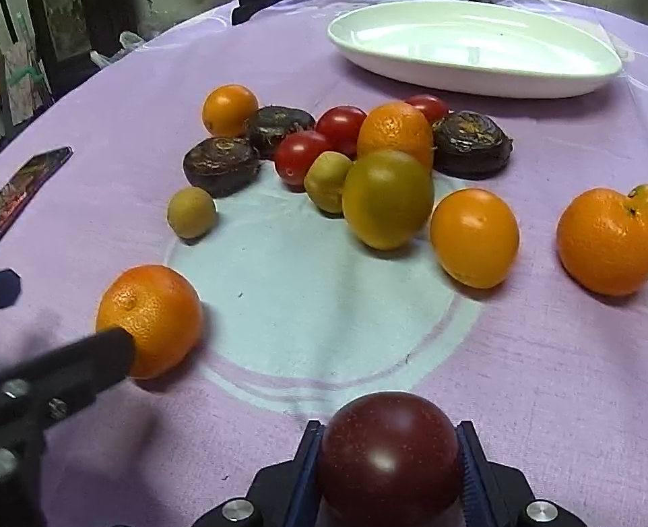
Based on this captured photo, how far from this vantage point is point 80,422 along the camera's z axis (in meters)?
0.144

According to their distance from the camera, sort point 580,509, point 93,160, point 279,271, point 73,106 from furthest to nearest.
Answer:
point 73,106, point 93,160, point 279,271, point 580,509

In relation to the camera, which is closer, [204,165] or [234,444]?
[234,444]

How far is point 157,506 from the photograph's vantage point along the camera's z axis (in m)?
0.116

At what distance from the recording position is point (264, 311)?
0.165 metres

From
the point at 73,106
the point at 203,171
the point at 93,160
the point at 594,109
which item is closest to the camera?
the point at 203,171

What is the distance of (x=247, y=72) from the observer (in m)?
0.359

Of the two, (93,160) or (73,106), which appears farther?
(73,106)

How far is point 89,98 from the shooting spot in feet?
1.401

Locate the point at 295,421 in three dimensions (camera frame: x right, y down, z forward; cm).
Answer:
(-1.0, 5.2, 13.0)

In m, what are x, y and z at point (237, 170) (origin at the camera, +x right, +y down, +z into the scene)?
(-0.048, -0.051, 0.220)

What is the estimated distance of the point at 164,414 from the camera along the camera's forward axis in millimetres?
140

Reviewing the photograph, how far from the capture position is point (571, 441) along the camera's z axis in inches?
4.22

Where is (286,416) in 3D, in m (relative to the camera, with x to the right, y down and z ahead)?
(-0.013, 0.050, 0.132)

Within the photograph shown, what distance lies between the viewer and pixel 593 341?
130 millimetres

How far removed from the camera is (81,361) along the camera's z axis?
10.3 cm

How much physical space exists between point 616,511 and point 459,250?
0.107 meters

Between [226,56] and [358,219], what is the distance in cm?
34.6

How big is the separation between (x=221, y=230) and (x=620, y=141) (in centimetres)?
25.7

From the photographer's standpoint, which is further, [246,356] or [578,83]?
[578,83]

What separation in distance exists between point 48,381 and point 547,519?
12.3 cm

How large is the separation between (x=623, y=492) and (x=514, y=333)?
0.232 feet

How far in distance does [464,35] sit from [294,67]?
175 millimetres
